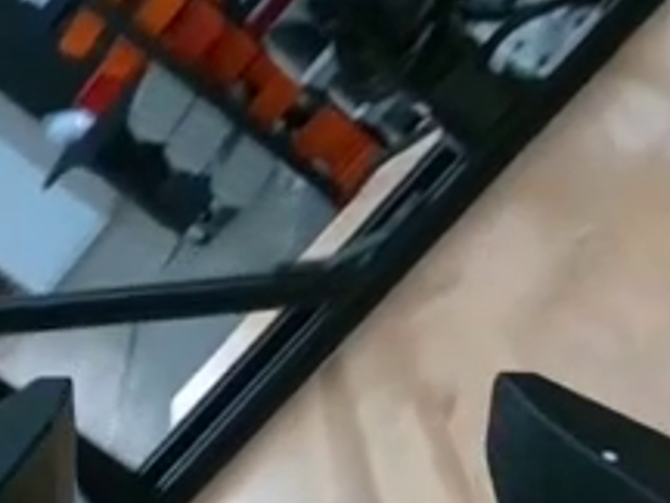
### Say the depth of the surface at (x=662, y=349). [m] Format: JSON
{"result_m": 0.41}

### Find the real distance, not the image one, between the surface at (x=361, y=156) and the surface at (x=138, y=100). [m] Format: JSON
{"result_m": 0.64}

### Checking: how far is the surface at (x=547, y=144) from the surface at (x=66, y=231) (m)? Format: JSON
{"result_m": 4.69}

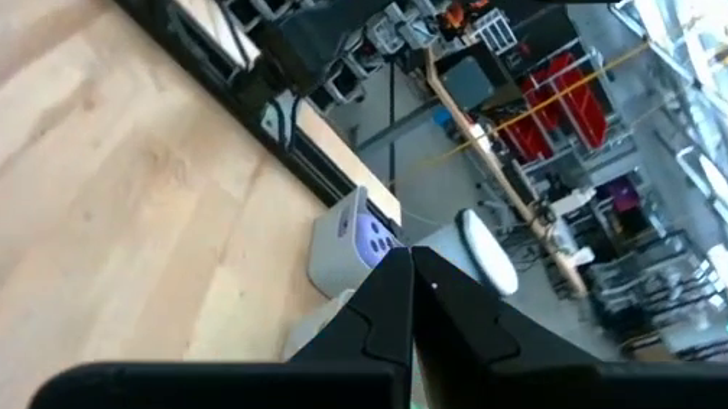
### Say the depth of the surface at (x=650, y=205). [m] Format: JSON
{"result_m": 5.13}

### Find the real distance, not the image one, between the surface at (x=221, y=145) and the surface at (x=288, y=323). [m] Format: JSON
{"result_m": 0.22}

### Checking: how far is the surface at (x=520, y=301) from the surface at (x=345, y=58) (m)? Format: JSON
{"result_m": 2.86}

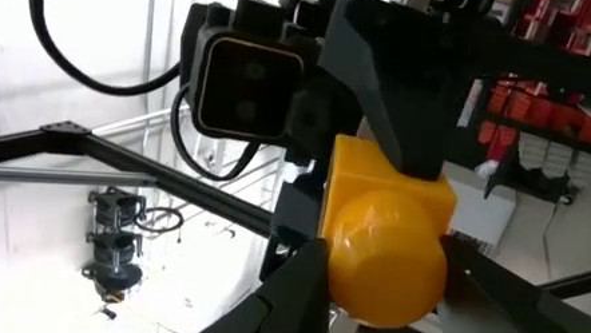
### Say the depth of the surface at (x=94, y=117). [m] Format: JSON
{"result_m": 2.62}

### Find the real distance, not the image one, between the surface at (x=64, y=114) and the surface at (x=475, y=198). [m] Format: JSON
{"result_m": 4.25}

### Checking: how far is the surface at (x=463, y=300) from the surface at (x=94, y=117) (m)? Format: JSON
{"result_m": 2.83}

